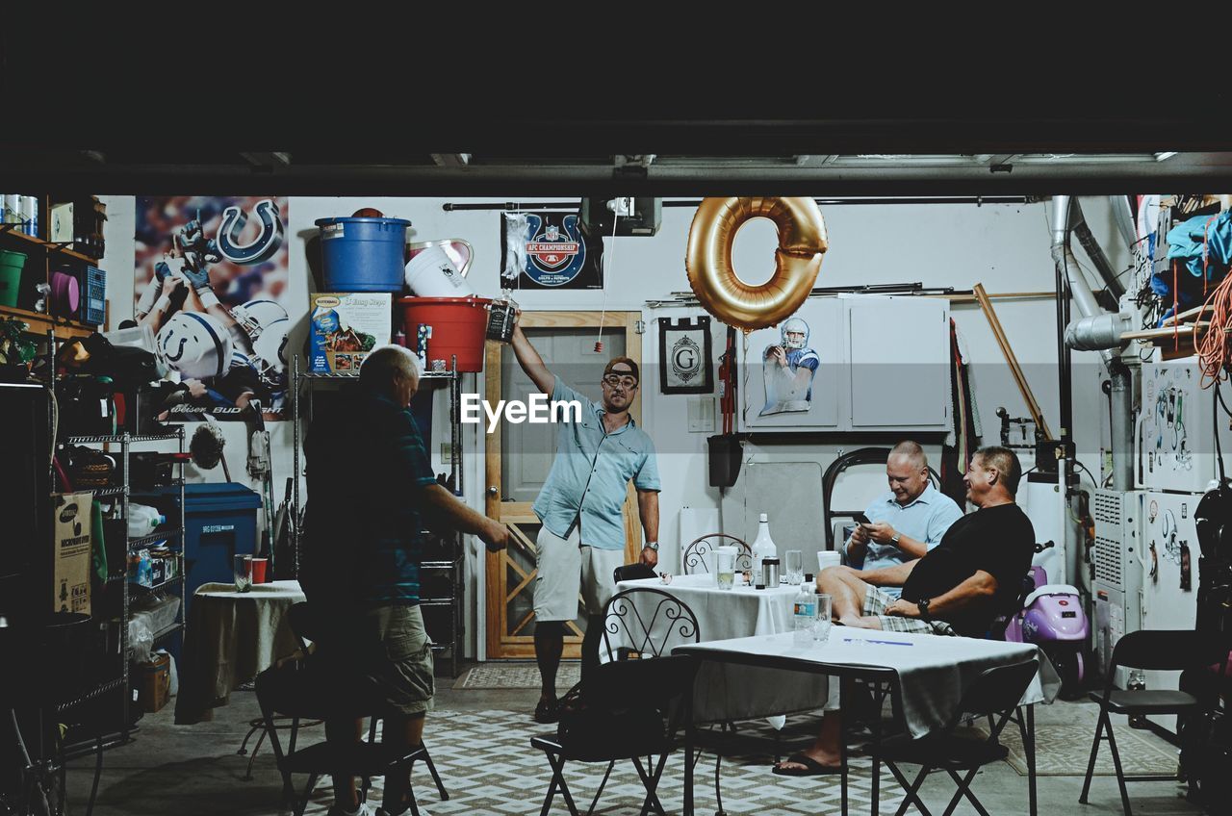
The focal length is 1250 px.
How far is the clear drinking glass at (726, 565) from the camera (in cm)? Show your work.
Opposite edges: (726, 546), (726, 589)
Actual size: about 20.1 cm
Apparent size = 589 - 546 = 43 px
Depth = focal length * actual size / apparent size = 1250 * 20.1 / 43 = 584.3 cm
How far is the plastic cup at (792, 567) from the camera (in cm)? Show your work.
Opposite edges: (794, 550), (794, 584)
Actual size: about 15.7 cm
Apparent size = 584 - 550 = 34 px
Depth = focal length * actual size / apparent size = 1250 * 15.7 / 34 = 577.2 cm
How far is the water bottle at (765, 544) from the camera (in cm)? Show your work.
Opposite edges: (759, 514), (763, 580)
Actual size: about 30.5 cm
Apparent size = sqrt((763 - 759)^2 + (580 - 514)^2) = 66 px
Depth = focal length * actual size / apparent size = 1250 * 30.5 / 66 = 577.7 cm
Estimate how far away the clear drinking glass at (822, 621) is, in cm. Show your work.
Opposite edges: (824, 593), (822, 642)
Actual size: about 17.1 cm
Apparent size = sqrt((824 - 822)^2 + (642 - 593)^2) = 49 px
Depth = focal length * actual size / apparent size = 1250 * 17.1 / 49 = 436.2 cm
